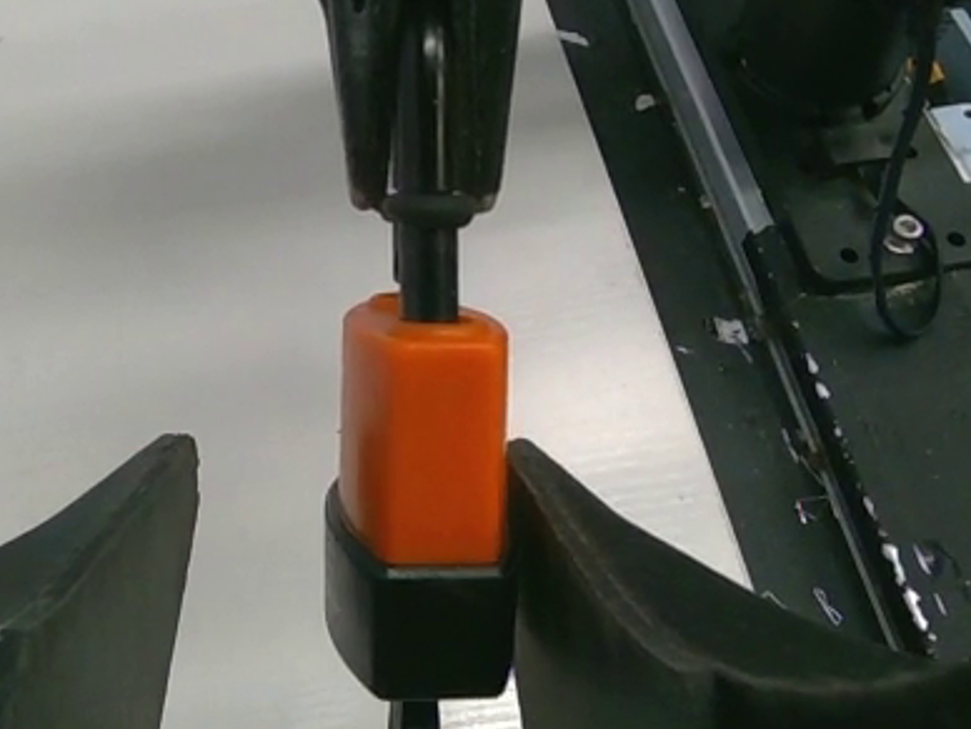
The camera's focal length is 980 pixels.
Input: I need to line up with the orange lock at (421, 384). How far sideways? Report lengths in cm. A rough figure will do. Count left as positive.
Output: -1
